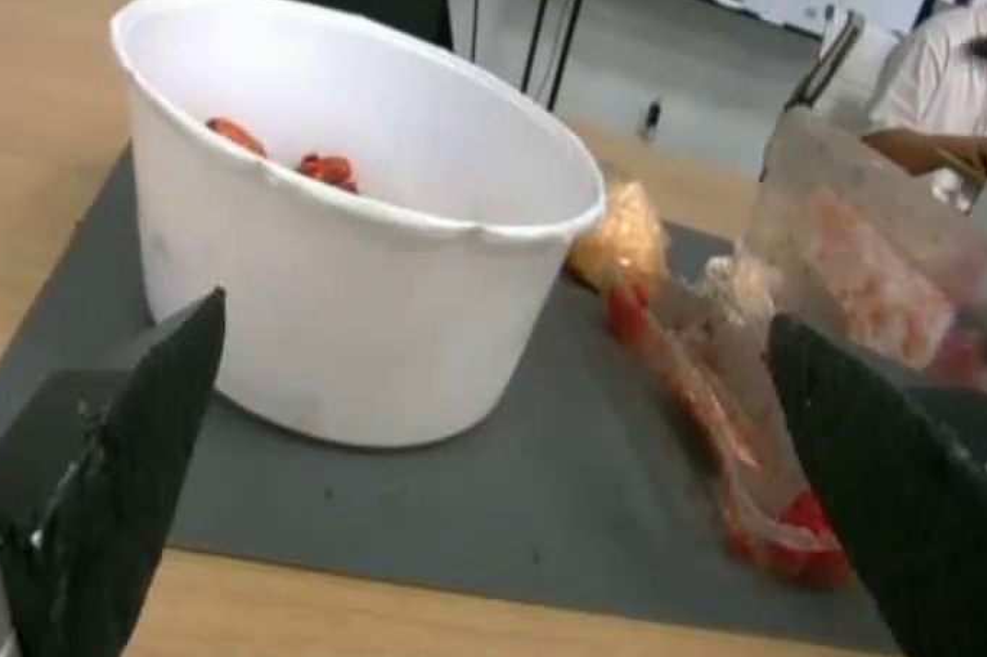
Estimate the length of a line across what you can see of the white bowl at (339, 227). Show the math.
True size ≈ 17.8 cm
Endpoints: (132, 123), (533, 324)
Size in the image = √((533 - 132)² + (324 - 123)²) = 449 px
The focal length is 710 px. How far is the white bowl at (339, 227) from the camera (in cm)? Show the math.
Depth = focal length × true size / size in the image = 710 × 17.8 / 449 = 28.1 cm
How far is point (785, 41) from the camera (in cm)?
318.4
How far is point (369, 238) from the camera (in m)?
0.25
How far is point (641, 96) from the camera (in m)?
3.23
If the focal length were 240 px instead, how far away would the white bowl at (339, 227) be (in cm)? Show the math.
Depth = focal length × true size / size in the image = 240 × 17.8 / 449 = 9.5 cm
